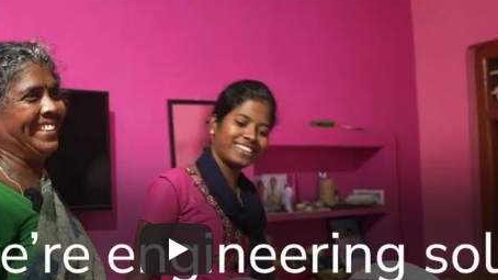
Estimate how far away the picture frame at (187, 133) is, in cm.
316.2
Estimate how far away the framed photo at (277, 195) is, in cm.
355.7
